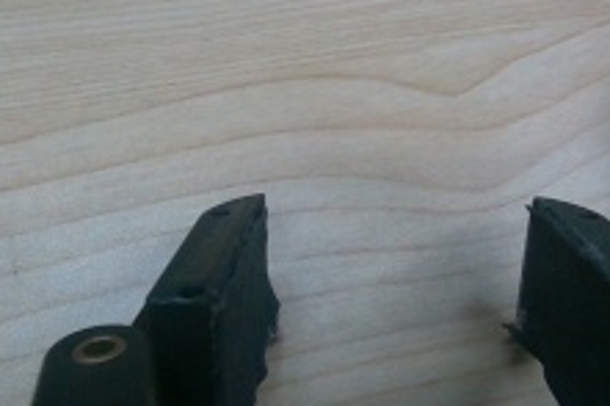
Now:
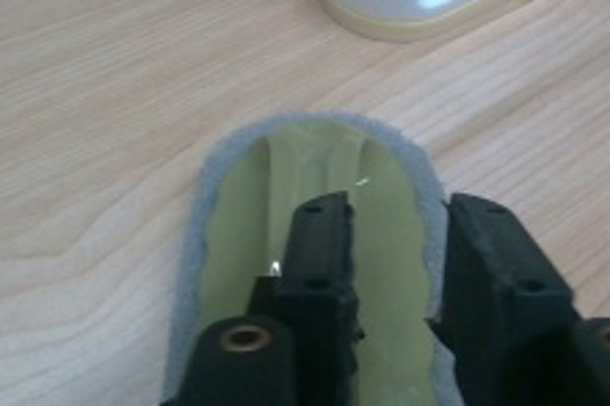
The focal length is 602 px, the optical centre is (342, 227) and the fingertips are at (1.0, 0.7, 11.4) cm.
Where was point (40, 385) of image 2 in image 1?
[411, 264]
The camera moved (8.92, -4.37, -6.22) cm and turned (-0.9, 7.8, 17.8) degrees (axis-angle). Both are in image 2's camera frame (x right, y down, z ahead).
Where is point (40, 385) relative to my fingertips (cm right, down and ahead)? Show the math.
Match in image 1: (411, 264)
Lens distortion: small
Corrected for the turn = (411, 264) rotated by (0.9, -7.8, -17.8) degrees = (337, 244)
Disparity in x = 337 − 40 = 297 px
Pixels from centre = 337 − 342 = -5 px
Depth = (focal length × move right − pixels from centre × move ahead) / disparity = (602 × 8.92 − (-5) × (-6.22)) / 297 = (5369.84 − 31.1) / 297 = 5338.74 / 297 = 18.0 cm
Right of the camera = (x − centre x) × depth / focal length = (40 − 342) × 18.0 / 602 = -9.0 cm
Down from the camera = (y − centre y) × depth / focal length = (385 − 227) × 18.0 / 602 = 4.7 cm
From the fingertips = (right, down, depth) − fingertips = (-9.0, 4.7, 18.0) − (1.0, 0.7, 11.4) = (-10.0, 4.0, 6.6) cm
Would closing now pinch that exact spot? no
